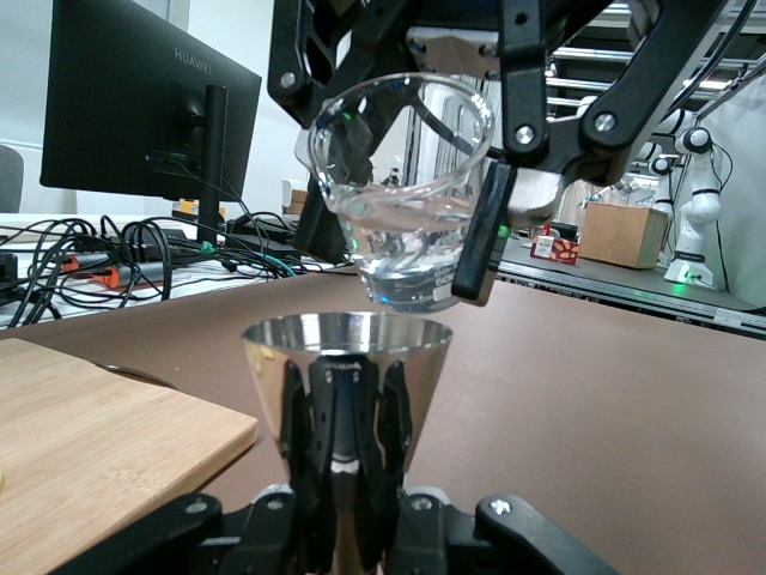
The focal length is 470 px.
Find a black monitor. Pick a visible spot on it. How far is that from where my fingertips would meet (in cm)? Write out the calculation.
Where the fingertips would meet: at (358, 467), depth ≈ 16.4 cm
Black monitor: at (150, 107), depth ≈ 83.6 cm
Ahead = object depth - fingertip depth = 83.6 - 16.4 = 67.2 cm
Right of the fingertips ≈ -42.1 cm
Down from the fingertips ≈ -39.9 cm
Straight-line distance = sqrt(ahead^2 + right^2 + down^2) = sqrt(67.2^2 + (-42.1)^2 + (-39.9)^2) = 88.8 cm
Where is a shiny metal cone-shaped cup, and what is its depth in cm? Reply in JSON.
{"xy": [344, 380], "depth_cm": 9.0}
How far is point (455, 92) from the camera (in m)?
0.138
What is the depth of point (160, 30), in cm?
82.6
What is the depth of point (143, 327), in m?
0.496
